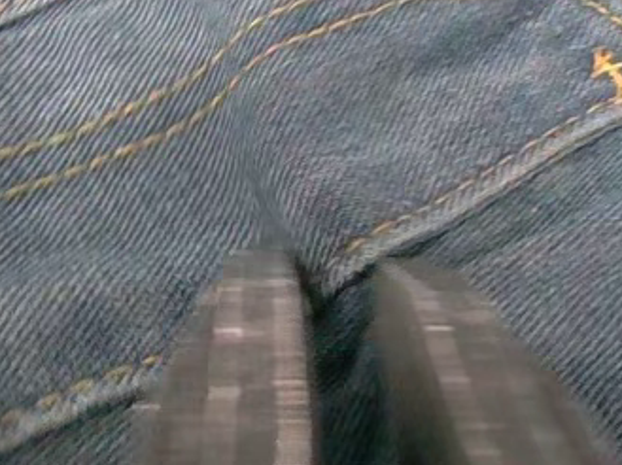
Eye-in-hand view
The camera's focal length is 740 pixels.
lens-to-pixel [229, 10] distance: 11.0 centimeters.
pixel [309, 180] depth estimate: 10.3 centimeters.
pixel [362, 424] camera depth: 9.5 centimeters.
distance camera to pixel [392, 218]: 10.1 centimeters.
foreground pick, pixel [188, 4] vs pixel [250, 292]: Pixel [250, 292].
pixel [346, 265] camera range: 10.0 centimeters.
